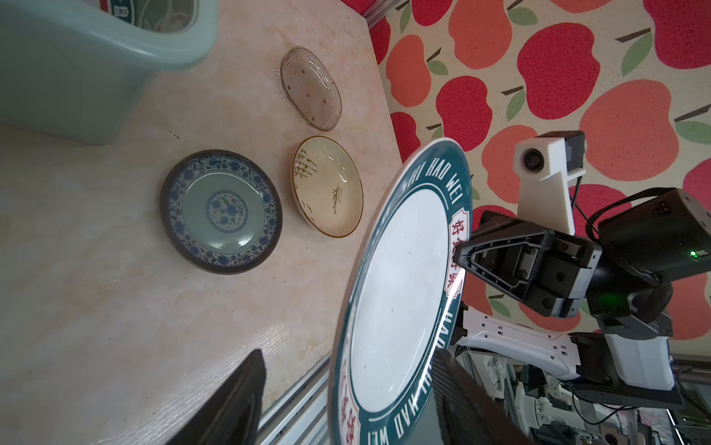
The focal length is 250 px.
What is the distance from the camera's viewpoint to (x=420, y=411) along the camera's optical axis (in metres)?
0.178

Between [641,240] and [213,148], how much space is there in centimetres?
46.9

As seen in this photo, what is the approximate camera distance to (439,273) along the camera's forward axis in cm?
20.9

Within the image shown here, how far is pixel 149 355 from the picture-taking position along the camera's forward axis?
250 millimetres

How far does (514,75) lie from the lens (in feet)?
1.987

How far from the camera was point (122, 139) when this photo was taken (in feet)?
0.867

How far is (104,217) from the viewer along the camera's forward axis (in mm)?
243

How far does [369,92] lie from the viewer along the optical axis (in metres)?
0.683

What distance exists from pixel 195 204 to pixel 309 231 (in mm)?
178

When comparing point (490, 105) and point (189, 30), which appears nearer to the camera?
point (189, 30)

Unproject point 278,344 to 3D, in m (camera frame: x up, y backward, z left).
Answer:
(-0.169, -0.356, 0.102)

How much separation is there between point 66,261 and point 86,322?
53 mm

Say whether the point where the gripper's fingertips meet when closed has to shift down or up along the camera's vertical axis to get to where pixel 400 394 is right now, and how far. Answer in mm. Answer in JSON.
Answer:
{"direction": "down", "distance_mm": 61}

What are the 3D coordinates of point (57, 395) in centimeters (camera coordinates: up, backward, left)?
(-13.7, -20.4, 24.1)

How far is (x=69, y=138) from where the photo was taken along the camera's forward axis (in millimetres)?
235

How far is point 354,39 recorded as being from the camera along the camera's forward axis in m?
0.670

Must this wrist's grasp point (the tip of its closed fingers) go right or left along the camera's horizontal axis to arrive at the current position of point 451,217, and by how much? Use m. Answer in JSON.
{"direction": "right", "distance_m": 0.081}

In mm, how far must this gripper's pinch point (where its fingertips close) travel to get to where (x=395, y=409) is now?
97

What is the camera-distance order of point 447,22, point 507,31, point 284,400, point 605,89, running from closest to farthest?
point 284,400, point 605,89, point 507,31, point 447,22

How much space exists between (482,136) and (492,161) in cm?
6.8

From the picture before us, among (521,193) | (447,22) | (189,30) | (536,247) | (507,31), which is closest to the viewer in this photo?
(189,30)

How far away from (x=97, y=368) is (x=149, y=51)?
0.849ft

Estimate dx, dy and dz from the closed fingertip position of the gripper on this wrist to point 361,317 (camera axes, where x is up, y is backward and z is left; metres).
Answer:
(0.003, -0.034, -0.006)

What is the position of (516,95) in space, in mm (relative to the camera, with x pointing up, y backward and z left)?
(280, -611, -409)

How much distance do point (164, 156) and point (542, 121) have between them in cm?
75.4

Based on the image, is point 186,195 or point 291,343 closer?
point 186,195

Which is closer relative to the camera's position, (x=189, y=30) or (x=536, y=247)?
(x=189, y=30)
